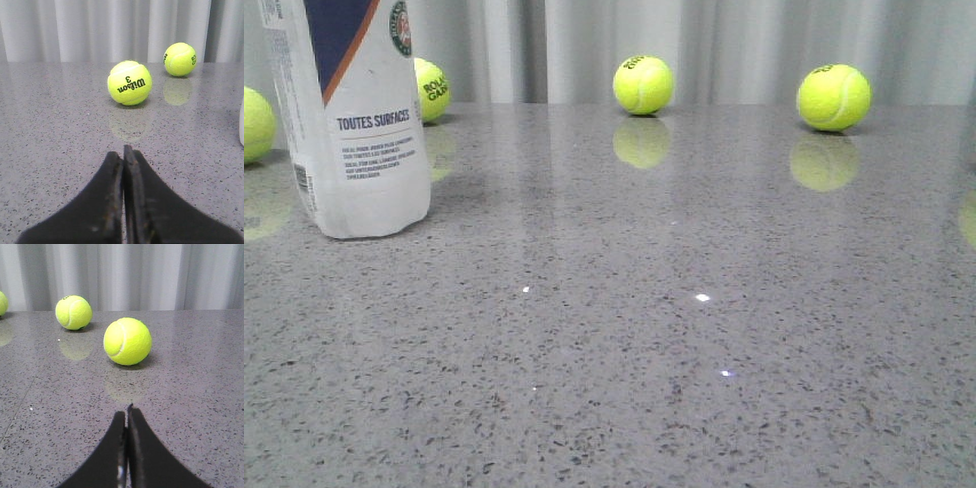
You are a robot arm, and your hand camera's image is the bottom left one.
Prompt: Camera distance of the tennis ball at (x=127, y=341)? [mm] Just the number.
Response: 323

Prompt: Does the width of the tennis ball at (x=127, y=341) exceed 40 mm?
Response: yep

